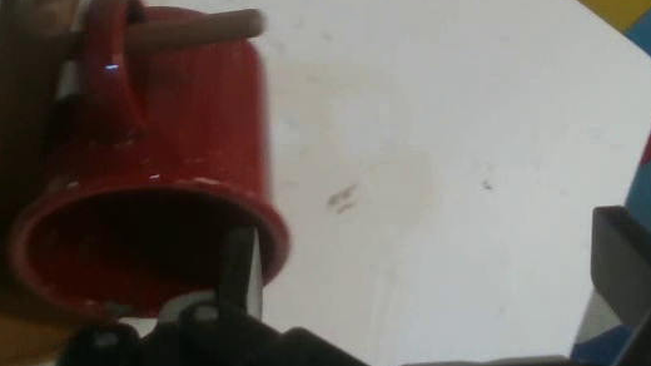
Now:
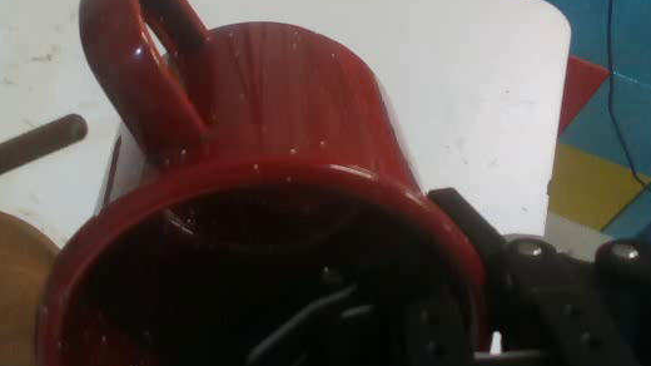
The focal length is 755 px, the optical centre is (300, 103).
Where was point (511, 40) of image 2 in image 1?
[607, 81]
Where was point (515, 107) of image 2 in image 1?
[597, 145]
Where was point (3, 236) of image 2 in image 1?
hidden
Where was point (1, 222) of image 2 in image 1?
hidden
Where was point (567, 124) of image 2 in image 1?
hidden
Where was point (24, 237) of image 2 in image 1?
hidden
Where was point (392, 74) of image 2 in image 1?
[487, 80]
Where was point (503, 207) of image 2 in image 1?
[566, 236]
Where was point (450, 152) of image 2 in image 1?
[526, 169]
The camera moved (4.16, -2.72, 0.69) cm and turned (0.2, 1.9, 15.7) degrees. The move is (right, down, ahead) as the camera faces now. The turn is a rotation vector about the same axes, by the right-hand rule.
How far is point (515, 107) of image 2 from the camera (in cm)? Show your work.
Same point in image 1: (597, 145)
Lens distortion: small
Without the rotation = (597, 145) rotated by (-0.2, -1.9, -15.7) degrees = (569, 70)
Shift in x = 569 - 515 = 54 px
Pixels from centre = 569 - 300 = 269 px
Depth = (focal length * move right - pixels from centre * move ahead) / shift = (755 * 4.16 - 269 * 0.69) / 54 = (3140.8 - 185.61) / 54 = 2955.19 / 54 = 54.7 cm
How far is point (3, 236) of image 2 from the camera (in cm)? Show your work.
Same point in image 1: hidden, so can't triangulate
Depth by eye ≈ 37.1 cm
